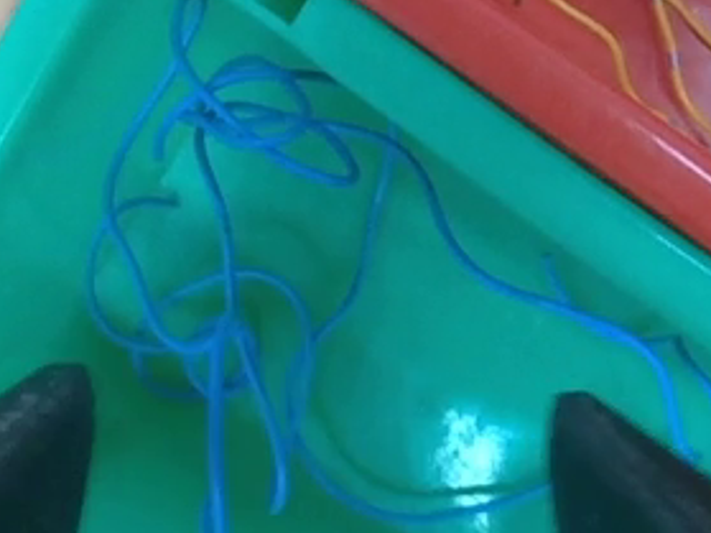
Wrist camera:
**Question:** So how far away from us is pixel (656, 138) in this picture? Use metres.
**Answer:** 0.148m

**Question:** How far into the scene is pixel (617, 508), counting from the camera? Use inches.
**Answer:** 4.5in

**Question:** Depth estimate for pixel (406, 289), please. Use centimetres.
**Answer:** 23.7cm

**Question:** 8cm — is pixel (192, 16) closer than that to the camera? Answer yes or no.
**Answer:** no

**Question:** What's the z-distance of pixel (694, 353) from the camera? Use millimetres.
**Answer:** 224mm

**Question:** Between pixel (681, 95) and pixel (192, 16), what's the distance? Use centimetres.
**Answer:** 9.6cm

